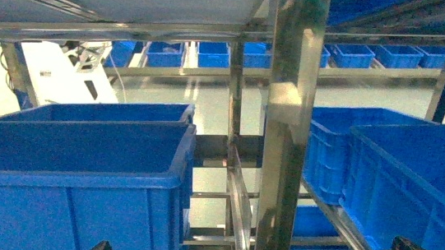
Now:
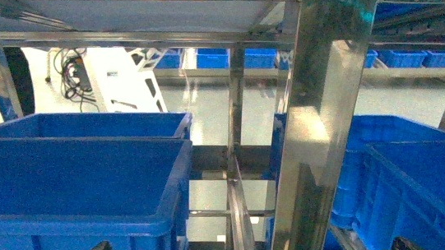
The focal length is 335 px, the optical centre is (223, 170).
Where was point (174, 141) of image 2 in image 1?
[180, 125]
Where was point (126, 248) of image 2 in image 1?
[143, 200]
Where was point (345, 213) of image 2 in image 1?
[333, 190]
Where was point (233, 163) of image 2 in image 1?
[232, 151]
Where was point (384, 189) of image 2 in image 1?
[364, 164]
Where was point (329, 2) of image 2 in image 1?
out of view
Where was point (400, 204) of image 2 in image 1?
[376, 174]
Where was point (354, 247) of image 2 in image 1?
[340, 220]
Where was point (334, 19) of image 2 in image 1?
[302, 6]
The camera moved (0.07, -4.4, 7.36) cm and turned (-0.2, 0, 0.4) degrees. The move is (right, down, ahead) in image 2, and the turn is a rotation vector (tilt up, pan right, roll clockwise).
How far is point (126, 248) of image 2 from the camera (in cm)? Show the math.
Same point in image 1: (143, 200)
Lens distortion: small
With the camera's turn undone = (143, 200) rotated by (0.2, 0, -0.4) degrees = (143, 199)
Disparity in y = 199 − 248 = -49 px
Pixels from centre = 199 − 170 = 29 px
Depth = (focal length × move down − pixels from centre × move ahead) ÷ disparity = (335 × (-4.4) − 29 × 7.36) ÷ (-49) = (-1474 − 213.44) ÷ (-49) = -1687.44 ÷ (-49) = 34.4 cm
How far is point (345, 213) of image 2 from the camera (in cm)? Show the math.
Same point in image 1: (333, 190)
Lens distortion: small
With the camera's turn undone = (333, 190) rotated by (0.2, 0, -0.4) degrees = (333, 188)
Disparity in y = 188 − 213 = -25 px
Pixels from centre = 188 − 170 = 18 px
Depth = (focal length × move down − pixels from centre × move ahead) ÷ disparity = (335 × (-4.4) − 18 × 7.36) ÷ (-25) = (-1474 − 132.48) ÷ (-25) = -1606.48 ÷ (-25) = 64.3 cm
